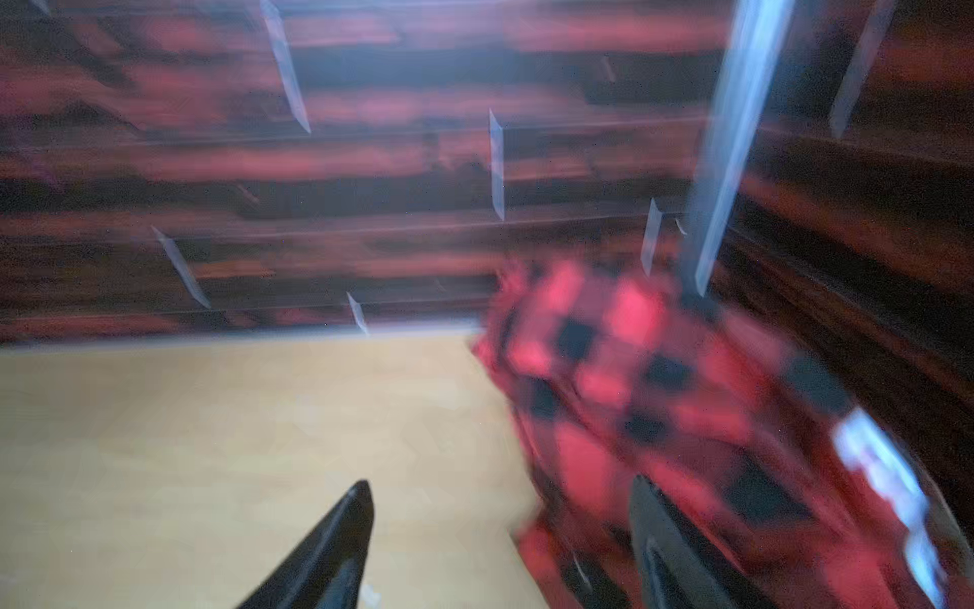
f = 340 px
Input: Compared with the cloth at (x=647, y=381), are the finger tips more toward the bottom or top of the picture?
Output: bottom
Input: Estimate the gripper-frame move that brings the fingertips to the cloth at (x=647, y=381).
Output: right 11.4 cm / down 7.4 cm / forward 13.2 cm
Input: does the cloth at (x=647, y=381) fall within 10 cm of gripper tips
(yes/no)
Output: no
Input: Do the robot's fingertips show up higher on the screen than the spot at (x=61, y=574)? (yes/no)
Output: yes
